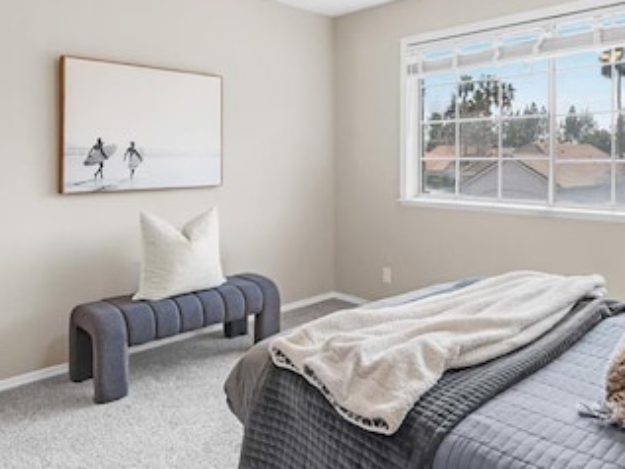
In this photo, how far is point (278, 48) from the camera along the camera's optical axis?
13.8 ft

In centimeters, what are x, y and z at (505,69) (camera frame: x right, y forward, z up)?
(137, 364, 117)

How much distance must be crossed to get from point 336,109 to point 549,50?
1900 millimetres

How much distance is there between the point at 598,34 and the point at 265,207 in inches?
103

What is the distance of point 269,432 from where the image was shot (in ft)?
5.86

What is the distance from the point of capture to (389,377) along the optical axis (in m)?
1.58

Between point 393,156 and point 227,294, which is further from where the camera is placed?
point 393,156

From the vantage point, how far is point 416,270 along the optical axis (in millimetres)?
4240

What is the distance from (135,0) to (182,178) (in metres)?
1.19

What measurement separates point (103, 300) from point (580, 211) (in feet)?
9.57

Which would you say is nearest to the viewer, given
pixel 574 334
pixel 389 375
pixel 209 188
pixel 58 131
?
pixel 389 375

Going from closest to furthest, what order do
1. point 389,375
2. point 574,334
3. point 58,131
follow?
point 389,375 < point 574,334 < point 58,131

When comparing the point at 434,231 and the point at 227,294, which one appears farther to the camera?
the point at 434,231

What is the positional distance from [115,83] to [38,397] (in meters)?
1.81

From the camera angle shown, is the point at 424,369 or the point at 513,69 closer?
the point at 424,369

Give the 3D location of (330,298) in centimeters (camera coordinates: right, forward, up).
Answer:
(17, 481, -53)

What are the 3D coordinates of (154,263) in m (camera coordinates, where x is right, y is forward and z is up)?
(-0.90, 3.23, -0.14)

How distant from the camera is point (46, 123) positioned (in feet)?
10.3

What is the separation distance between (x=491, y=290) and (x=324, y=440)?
41.1 inches

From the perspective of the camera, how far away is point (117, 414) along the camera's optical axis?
2850mm

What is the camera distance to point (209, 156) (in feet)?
12.6

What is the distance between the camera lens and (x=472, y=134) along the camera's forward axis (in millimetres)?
3931

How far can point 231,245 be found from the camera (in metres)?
4.12
